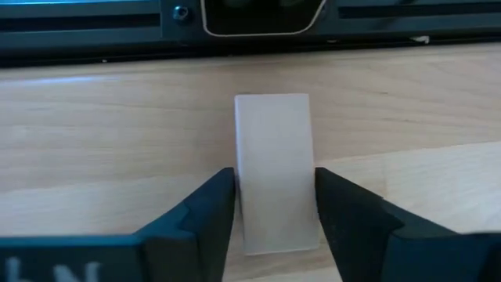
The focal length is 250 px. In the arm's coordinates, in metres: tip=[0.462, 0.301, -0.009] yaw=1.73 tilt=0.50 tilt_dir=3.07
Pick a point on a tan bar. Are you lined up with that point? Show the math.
Tan bar: pixel (273, 169)
Going straight down, the gripper lands at: (274, 184)
Error right in the picture ≈ -0.003 m
Error up in the picture ≈ 0.006 m
Picture right, in the arm's axes = (cos(yaw), sin(yaw)) = (cos(1.73), sin(1.73)) = (-0.159, 0.987)
Picture up, in the arm's axes = (-sin(yaw), cos(yaw)) = (-0.987, -0.159)
Move = error right × picture right + error up × picture up = -0.003 × (-0.159, 0.987) + 0.006 × (-0.987, -0.159) = (-0.005, -0.004) m
Target = tip + move = (0.462, 0.301) + (-0.005, -0.004) = (0.457, 0.297) m
Length of the move = √((-0.005)² + (-0.004)²) = 0.006 m
Lined up (within 0.02 m)? 0.006 < 0.02, so yes
